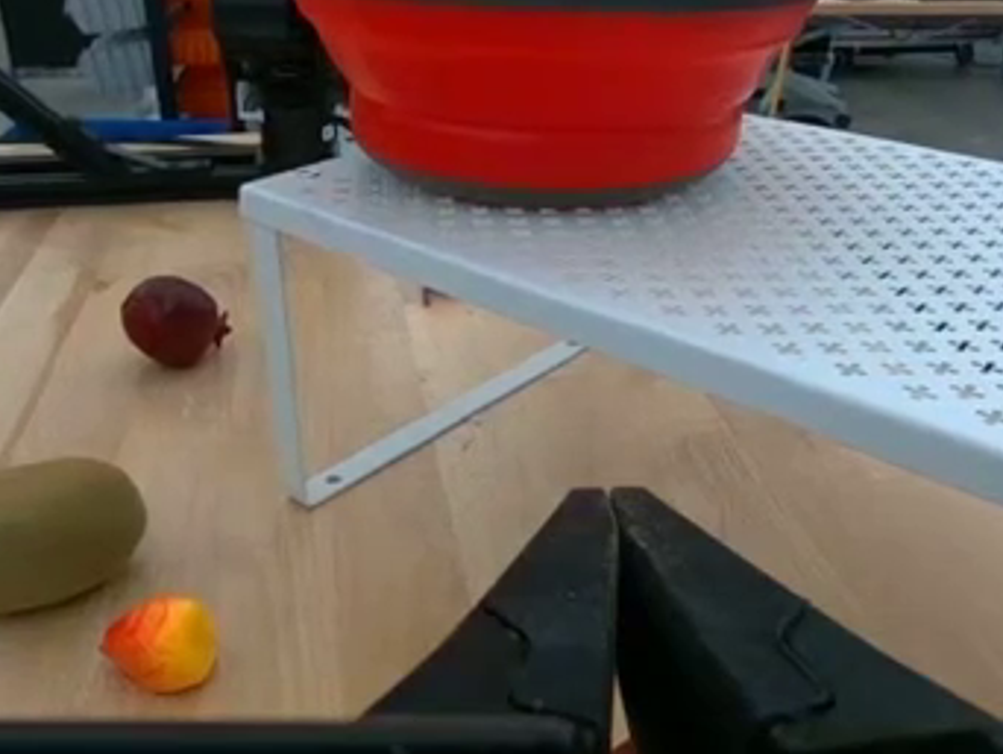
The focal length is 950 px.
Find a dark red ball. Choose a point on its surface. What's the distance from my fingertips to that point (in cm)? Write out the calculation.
Where the fingertips would meet: pixel (604, 526), depth: about 10.9 cm
Dark red ball: pixel (171, 312), depth: about 47.8 cm
Forward = object depth - fingertip depth = 47.8 - 10.9 = 36.9 cm
Right of the fingertips: about -18.2 cm
Down from the fingertips: about -4.5 cm
Distance = sqrt(forward^2 + right^2 + down^2) = sqrt(36.9^2 + (-18.2)^2 + (-4.5)^2) = 41.4 cm
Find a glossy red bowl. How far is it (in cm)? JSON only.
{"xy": [549, 36], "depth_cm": 24.7}
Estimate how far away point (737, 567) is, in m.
0.081
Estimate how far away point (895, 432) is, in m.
0.202
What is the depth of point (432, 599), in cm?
34.4
